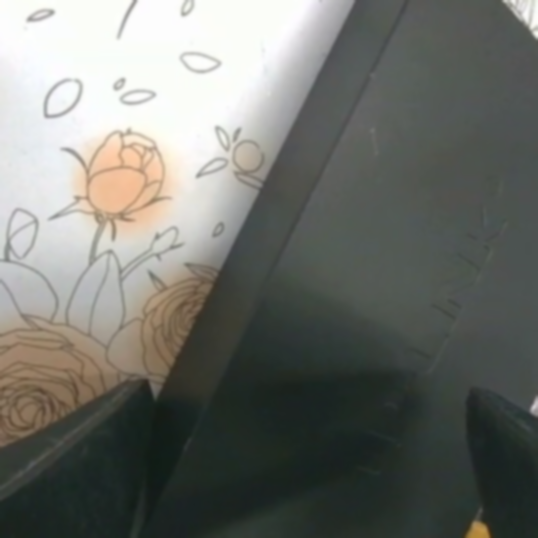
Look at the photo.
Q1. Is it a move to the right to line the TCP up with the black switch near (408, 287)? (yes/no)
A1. yes

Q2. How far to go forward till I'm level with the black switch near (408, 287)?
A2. 0.021 meters

